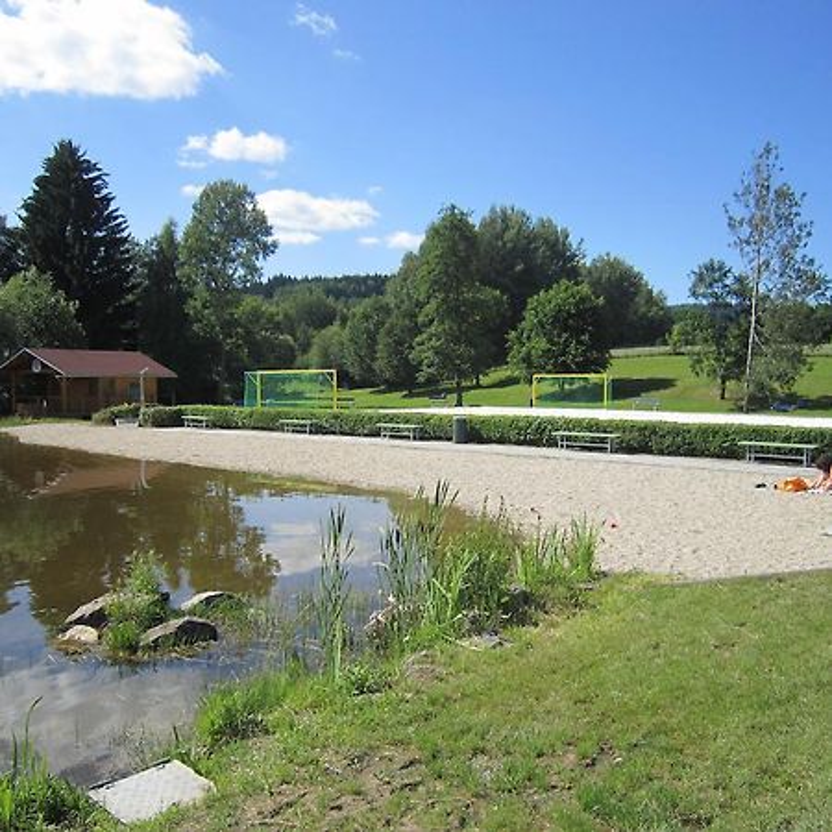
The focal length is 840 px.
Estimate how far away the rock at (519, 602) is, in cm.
738.7
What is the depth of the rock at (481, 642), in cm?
639.1
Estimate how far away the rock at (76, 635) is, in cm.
786.7
